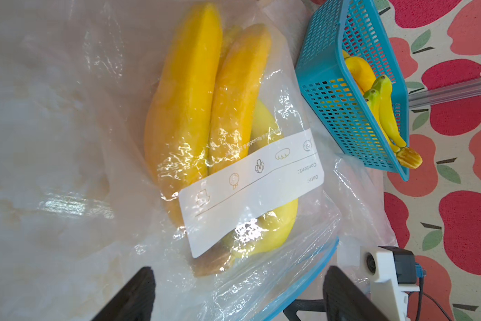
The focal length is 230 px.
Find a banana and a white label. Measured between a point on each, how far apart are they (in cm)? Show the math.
Banana: at (180, 110), depth ≈ 15.0 cm
White label: at (281, 172), depth ≈ 19.2 cm
Difference in the image plane ≈ 8.4 cm
Depth difference = 19.2 − 15.0 = 4.2 cm
Straight-line distance = √(difference in the image plane² + depth difference²) = √(8.4² + 4.2²) = 9.4 cm
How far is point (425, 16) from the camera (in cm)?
53.2
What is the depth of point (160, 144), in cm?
15.3
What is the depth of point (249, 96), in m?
0.17
